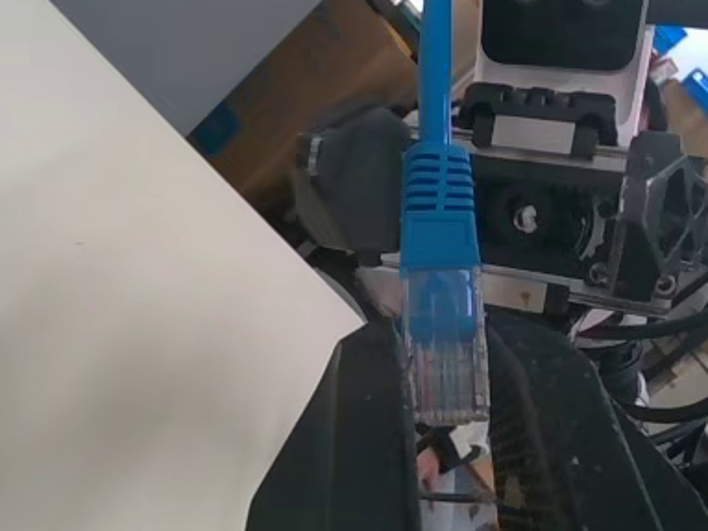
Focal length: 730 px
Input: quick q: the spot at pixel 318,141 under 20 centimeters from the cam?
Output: yes
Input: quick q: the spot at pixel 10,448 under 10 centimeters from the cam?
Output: no
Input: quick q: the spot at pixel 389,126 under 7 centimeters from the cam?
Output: no
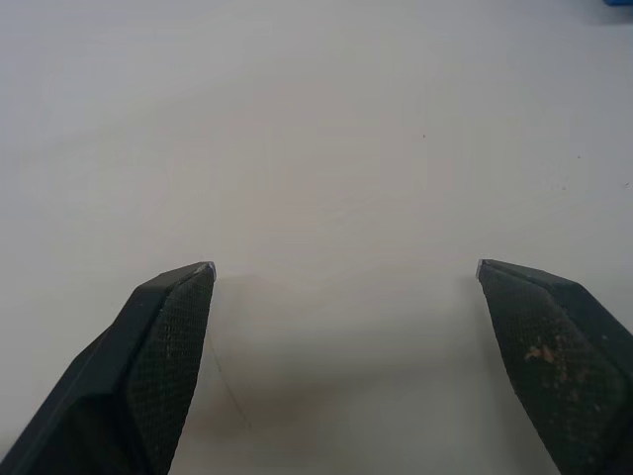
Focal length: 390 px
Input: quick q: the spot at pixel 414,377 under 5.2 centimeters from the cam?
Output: no
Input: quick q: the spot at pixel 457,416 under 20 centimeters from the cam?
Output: yes
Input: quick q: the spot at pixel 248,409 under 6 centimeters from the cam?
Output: no
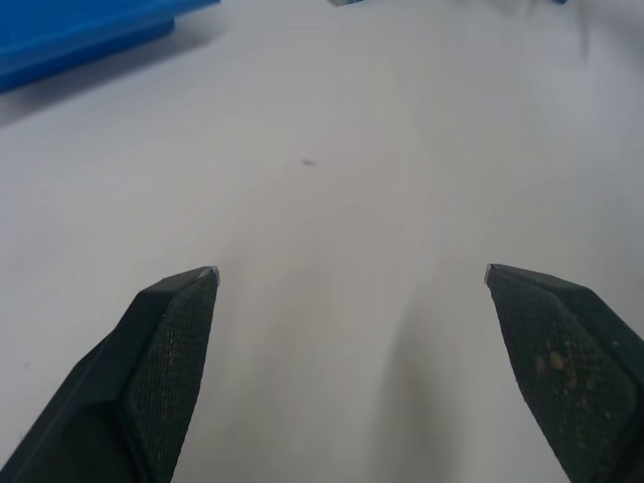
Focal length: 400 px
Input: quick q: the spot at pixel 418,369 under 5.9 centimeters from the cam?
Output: no
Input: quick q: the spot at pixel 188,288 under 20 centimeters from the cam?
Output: yes
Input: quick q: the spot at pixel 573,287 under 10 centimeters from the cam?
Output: yes
